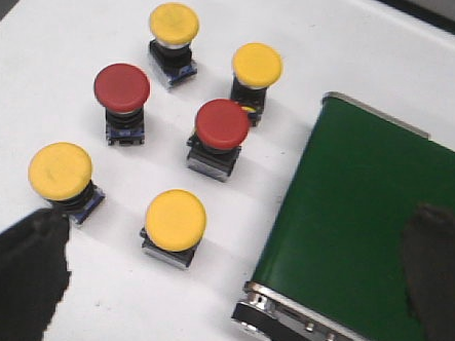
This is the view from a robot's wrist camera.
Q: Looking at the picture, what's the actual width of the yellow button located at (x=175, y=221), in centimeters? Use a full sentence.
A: From the image, the width of the yellow button located at (x=175, y=221) is estimated at 3.8 cm.
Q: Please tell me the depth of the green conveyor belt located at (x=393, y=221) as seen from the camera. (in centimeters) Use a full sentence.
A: In camera coordinates, the green conveyor belt located at (x=393, y=221) has a depth of 34.2 cm.
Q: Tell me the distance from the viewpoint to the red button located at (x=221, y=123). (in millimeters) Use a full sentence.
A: From the lens, the red button located at (x=221, y=123) is about 349 mm away.
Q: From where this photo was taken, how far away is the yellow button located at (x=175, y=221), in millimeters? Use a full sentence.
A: Measured from the camera, the yellow button located at (x=175, y=221) is 314 mm away.
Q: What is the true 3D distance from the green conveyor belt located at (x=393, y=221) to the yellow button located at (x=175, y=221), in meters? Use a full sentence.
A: The green conveyor belt located at (x=393, y=221) and the yellow button located at (x=175, y=221) sit about 0.147 m from each other.
